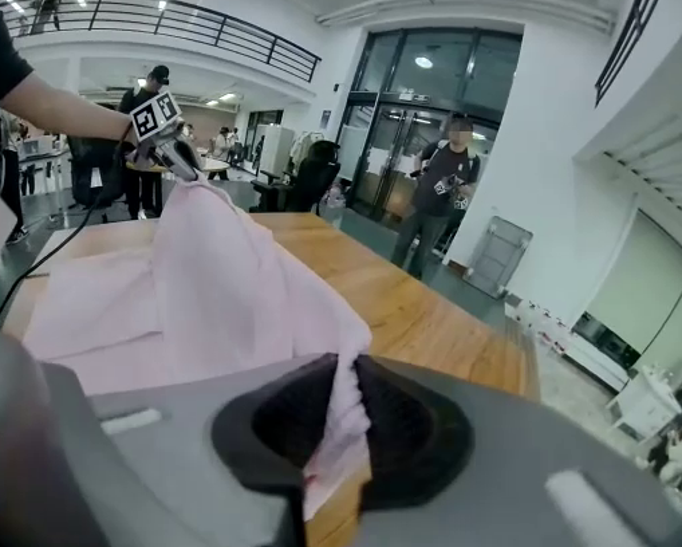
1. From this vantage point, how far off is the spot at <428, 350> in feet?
Maybe 1.3 ft.
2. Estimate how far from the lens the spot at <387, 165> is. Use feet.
Approximately 12.4 ft.
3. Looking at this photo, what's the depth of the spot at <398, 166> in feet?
Estimated at 12.0 ft.
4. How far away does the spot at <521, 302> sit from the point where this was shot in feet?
It's 8.1 ft away.
